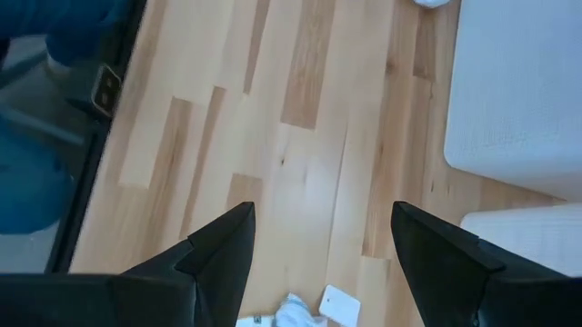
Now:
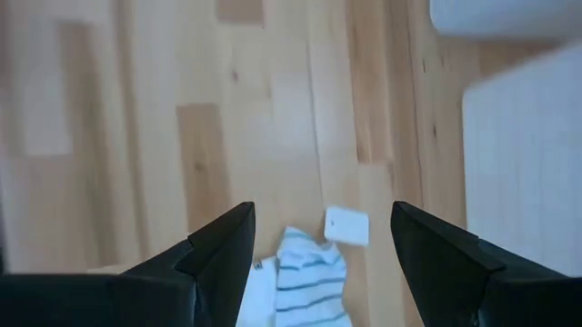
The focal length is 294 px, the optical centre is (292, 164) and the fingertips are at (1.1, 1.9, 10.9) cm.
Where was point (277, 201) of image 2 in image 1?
[287, 268]
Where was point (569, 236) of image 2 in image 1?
out of view
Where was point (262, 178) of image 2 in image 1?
[280, 246]
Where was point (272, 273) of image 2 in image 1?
out of view
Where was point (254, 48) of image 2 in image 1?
[301, 145]
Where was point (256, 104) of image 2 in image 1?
[292, 186]
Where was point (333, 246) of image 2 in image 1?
[324, 321]
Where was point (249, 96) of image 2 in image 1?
[288, 179]
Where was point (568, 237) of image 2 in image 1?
out of view
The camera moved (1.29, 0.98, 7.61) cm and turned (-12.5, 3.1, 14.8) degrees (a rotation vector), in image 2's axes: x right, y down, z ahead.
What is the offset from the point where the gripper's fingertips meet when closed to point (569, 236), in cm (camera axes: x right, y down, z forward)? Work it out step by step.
Match in image 1: out of view, so can't triangulate
Estimated depth ≈ 23.9 cm
Right of the camera ≈ 22.9 cm
Down from the camera ≈ 5.9 cm
From the fingertips = (right, down, depth) - fingertips = (22.9, 5.9, 23.9) - (1.1, 1.9, 10.9) = (21.8, 4.0, 13.0) cm
Between the fingers? no
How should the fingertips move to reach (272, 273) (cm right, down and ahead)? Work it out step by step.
Match in image 1: out of view, so can't triangulate
Estimated depth ≈ 28.8 cm
Right of the camera = (x - centre x) · depth / focal length = (272 - 292) · 28.8 / 294 = -2.0 cm
Down from the camera = (y - centre y) · depth / focal length = (273 - 164) · 28.8 / 294 = 10.7 cm
From the fingertips = (right, down, depth) - fingertips = (-2.0, 10.7, 28.8) - (1.1, 1.9, 10.9) = (-3.1, 8.8, 17.9) cm
Between the fingers? no
